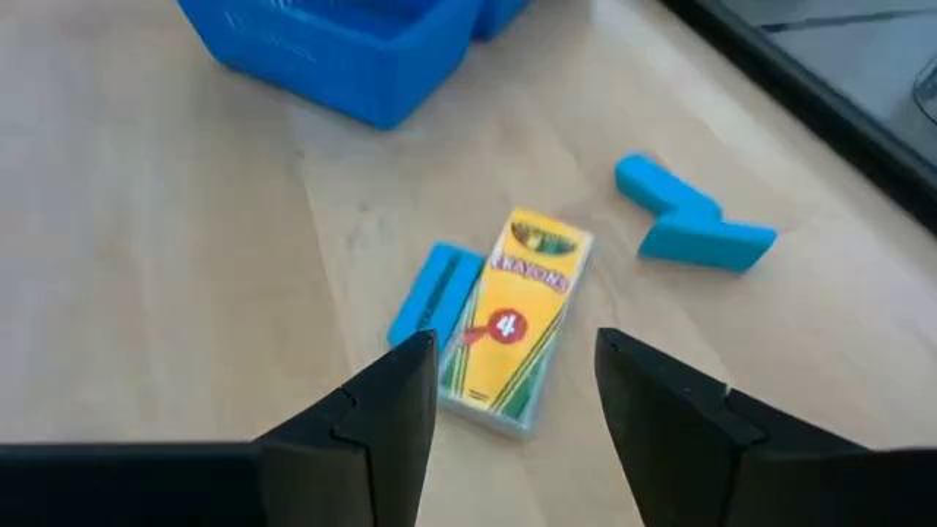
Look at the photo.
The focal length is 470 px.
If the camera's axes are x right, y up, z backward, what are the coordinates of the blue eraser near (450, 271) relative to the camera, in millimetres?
(-9, -3, -193)
